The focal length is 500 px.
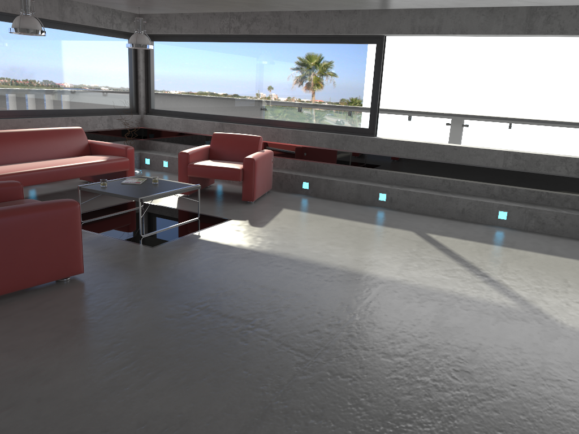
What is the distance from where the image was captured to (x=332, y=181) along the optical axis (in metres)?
7.72

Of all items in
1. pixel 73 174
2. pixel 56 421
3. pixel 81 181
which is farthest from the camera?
pixel 81 181

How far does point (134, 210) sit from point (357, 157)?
3467 mm

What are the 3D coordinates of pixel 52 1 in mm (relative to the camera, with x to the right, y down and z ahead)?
(-3645, -3323, 7724)

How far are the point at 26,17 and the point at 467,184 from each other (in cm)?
601

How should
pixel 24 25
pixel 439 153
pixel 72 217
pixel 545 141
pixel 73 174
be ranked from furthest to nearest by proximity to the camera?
pixel 545 141 > pixel 439 153 > pixel 73 174 > pixel 24 25 > pixel 72 217

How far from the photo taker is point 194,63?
917 cm

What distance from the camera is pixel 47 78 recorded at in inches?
316

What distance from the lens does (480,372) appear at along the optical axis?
10.2ft

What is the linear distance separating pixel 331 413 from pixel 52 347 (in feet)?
5.85

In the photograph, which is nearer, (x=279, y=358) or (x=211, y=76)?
(x=279, y=358)

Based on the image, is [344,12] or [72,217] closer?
[72,217]

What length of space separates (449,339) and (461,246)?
2396 mm

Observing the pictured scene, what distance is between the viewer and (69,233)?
403 cm

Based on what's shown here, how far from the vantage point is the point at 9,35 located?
738 centimetres

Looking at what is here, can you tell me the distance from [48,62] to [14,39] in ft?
2.00

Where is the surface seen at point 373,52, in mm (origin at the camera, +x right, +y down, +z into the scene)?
(1274, -2493, 7610)

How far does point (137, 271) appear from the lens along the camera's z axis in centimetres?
444

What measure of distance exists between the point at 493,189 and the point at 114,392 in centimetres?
589

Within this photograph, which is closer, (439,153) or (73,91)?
(439,153)

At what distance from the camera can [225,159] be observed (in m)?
7.83

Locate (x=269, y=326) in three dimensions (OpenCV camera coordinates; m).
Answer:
(-0.14, 0.78, 3.56)

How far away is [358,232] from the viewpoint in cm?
603
